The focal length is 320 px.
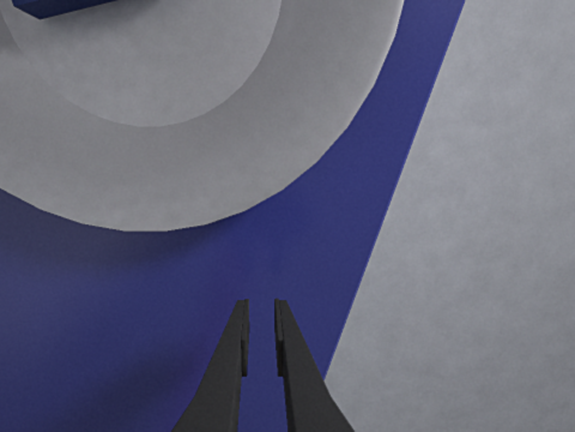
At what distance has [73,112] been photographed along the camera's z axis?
14.1 cm

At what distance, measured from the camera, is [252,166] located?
14.4 centimetres

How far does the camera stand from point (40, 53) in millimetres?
135

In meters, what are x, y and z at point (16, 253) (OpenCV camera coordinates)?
(-0.149, 0.021, 0.160)

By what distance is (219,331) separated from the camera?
18.2 cm

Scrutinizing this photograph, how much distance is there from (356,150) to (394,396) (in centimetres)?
117.9

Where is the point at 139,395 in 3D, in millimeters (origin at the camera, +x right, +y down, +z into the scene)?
(-92, 110, 188)

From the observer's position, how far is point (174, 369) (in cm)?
18.5

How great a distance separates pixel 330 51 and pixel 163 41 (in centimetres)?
7.4

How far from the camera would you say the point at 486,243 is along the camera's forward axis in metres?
0.988

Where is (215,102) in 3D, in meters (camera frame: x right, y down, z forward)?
(-0.035, -0.053, 0.147)

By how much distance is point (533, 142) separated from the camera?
0.924 metres

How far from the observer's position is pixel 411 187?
928 millimetres

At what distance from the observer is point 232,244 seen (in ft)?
0.555
